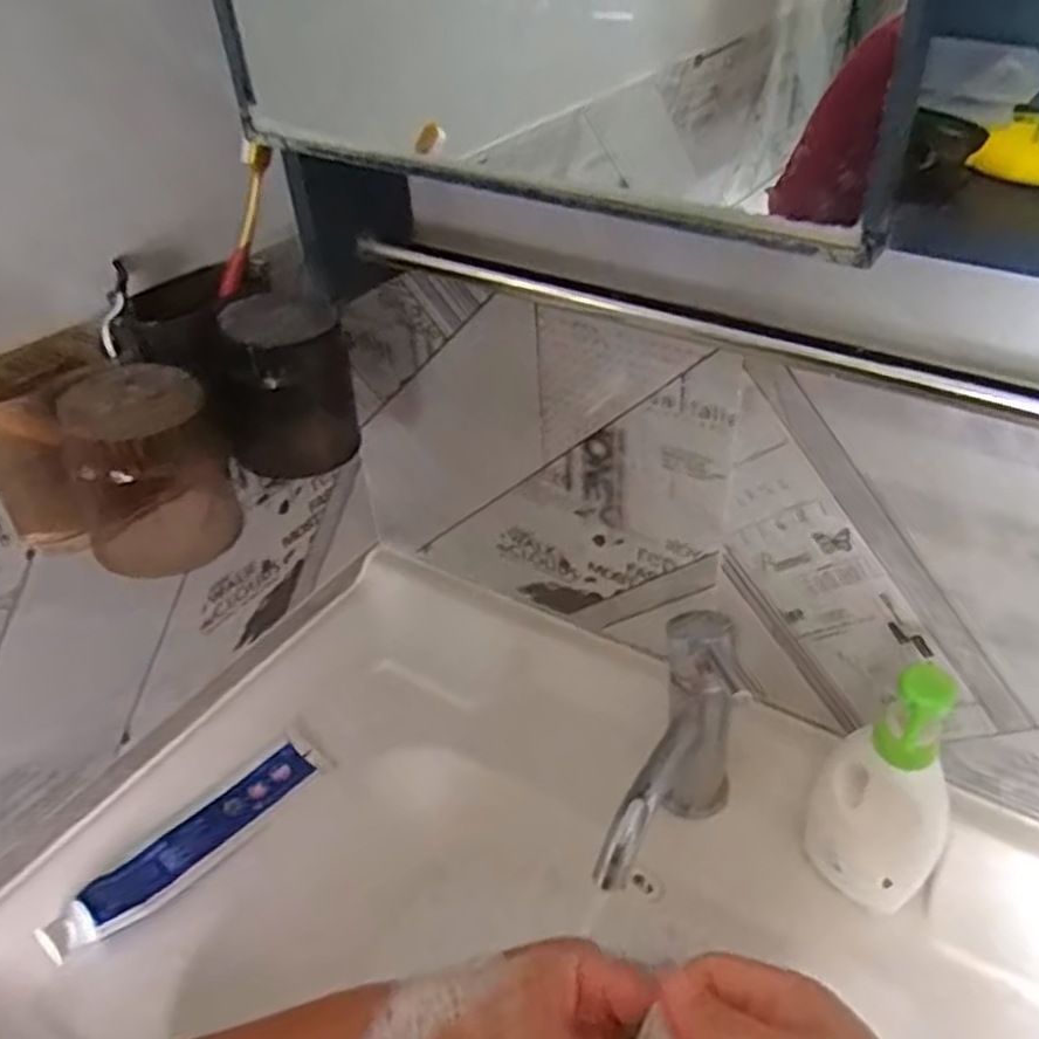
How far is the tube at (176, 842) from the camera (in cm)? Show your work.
Endpoints: (46, 953), (318, 751)
Actual size: about 24.6 cm
Size in pixels = sqrt((318 - 46)^2 + (953 - 751)^2) = 339 px
Focal length: about 850 px
Distance = focal length * actual size / size in pixels = 850 * 24.6 / 339 = 61.7 cm
